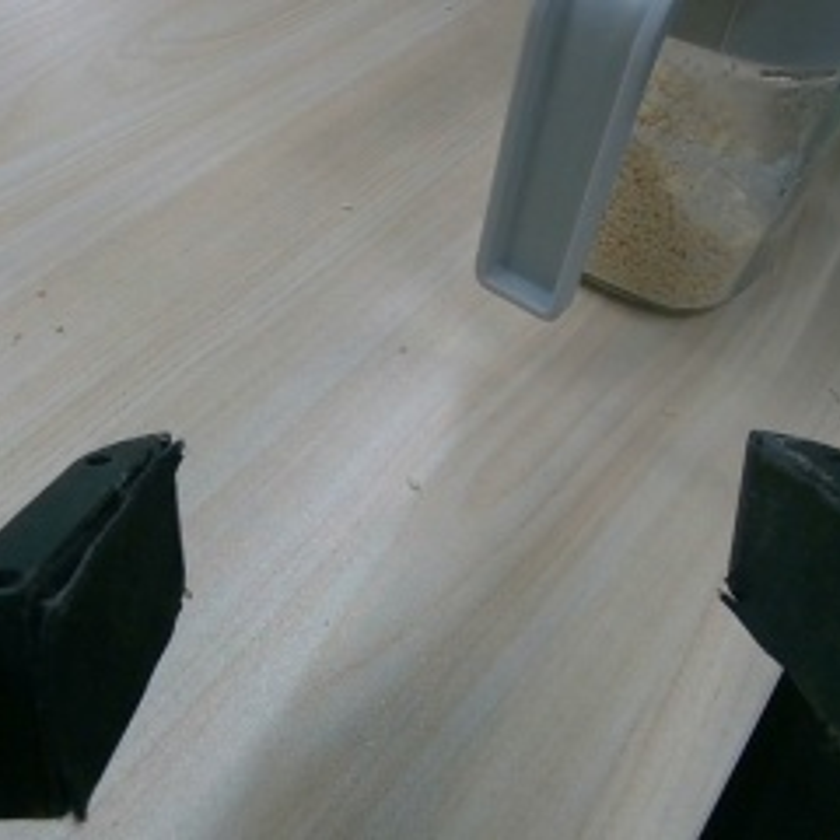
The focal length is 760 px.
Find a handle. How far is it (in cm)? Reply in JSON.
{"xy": [593, 43], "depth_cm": 12.6}
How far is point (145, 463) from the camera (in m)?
0.09
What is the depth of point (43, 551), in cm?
6.8
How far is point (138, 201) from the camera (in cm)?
21.3
